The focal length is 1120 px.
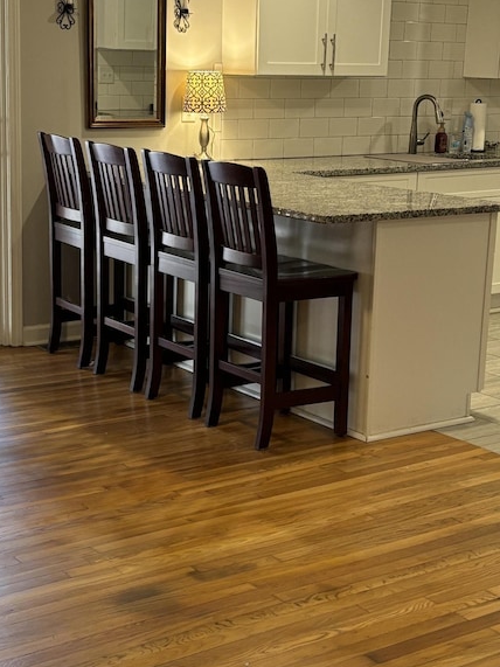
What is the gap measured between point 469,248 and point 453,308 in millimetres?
252

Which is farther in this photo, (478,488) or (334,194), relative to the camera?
(334,194)

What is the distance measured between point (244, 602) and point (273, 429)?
156 centimetres

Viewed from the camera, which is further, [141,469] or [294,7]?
[294,7]

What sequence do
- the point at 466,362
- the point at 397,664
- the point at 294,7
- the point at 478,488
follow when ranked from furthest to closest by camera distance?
the point at 294,7, the point at 466,362, the point at 478,488, the point at 397,664

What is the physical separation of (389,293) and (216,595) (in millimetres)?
1670

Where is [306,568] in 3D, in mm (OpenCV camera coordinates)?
(165, 684, 3271)

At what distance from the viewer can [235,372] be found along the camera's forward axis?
4.42m

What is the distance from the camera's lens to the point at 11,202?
5643mm

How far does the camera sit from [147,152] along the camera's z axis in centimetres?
469

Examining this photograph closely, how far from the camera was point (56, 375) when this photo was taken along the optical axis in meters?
5.23

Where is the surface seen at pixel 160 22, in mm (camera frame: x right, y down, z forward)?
(-470, -1632, 5917)

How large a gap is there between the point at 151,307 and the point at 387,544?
6.01 ft

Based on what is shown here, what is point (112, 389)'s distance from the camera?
502 cm

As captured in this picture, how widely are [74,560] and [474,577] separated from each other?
1163 mm

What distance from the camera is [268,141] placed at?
255 inches

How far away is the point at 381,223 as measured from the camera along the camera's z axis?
4.25 meters

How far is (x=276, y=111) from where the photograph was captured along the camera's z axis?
6475mm

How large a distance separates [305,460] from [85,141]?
240cm

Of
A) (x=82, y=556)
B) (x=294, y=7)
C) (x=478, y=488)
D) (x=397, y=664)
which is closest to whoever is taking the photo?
(x=397, y=664)

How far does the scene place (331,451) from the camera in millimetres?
4292

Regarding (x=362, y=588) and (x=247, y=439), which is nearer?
(x=362, y=588)

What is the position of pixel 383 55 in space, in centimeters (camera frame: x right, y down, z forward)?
(78, -162, 658)
